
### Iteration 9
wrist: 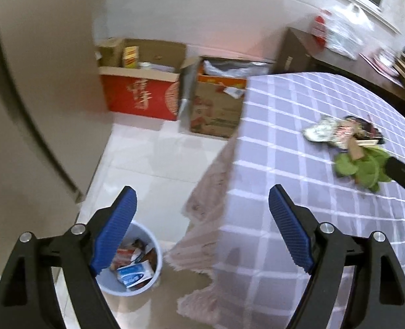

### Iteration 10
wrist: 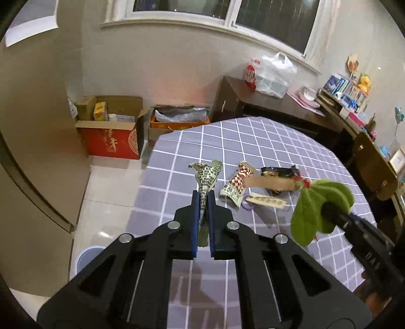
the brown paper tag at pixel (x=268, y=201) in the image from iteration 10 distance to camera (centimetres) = 18.2
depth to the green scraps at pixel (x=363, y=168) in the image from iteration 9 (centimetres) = 18.6
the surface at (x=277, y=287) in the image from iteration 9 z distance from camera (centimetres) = 13.8
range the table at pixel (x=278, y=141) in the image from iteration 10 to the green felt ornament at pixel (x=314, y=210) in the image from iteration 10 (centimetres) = 22.8
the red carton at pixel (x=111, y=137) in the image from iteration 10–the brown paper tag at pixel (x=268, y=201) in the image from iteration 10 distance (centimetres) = 101.5
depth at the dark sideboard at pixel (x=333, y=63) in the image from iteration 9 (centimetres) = 58.2
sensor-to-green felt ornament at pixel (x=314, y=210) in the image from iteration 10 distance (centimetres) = 13.1
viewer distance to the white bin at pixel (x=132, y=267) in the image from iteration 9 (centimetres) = 64.3
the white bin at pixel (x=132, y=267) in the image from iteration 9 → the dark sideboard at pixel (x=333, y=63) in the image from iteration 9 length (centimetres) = 106.2
